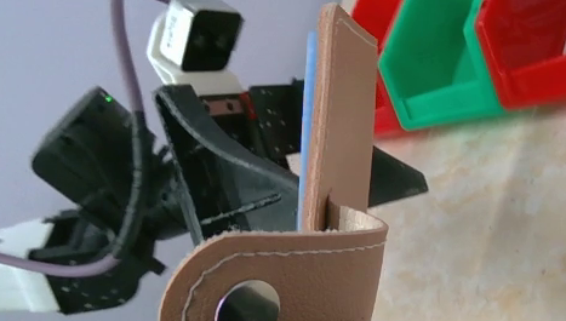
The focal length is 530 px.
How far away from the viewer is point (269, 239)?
0.071 m

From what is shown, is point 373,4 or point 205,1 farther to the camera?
point 373,4

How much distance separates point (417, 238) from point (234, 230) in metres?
0.220

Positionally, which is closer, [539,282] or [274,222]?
[274,222]

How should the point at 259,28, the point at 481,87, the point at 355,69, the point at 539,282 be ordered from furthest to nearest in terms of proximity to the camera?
the point at 259,28 > the point at 481,87 > the point at 539,282 > the point at 355,69

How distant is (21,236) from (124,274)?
91 mm

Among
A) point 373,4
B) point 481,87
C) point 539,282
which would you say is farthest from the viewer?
point 373,4

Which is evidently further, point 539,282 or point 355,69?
point 539,282

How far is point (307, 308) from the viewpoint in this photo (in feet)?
0.251

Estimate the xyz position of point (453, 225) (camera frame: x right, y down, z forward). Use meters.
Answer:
(0.139, 0.053, 0.414)

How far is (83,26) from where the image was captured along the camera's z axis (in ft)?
2.666

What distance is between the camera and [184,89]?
300 mm

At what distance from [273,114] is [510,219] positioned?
185mm

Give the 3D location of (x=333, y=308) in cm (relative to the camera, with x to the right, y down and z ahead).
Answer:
(0.8, 2.3, 8.0)

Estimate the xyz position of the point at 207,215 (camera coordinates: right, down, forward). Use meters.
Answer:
(-0.041, 0.030, 0.291)

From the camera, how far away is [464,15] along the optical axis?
0.518 meters

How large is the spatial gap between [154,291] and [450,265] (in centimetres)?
55.9

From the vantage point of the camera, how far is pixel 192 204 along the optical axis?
0.291 meters

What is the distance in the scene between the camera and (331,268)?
7.9 centimetres

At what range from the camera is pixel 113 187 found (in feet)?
1.197

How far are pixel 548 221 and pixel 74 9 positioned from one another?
2.370ft

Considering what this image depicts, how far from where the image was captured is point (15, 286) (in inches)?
15.42

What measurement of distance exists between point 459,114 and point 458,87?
0.024 meters
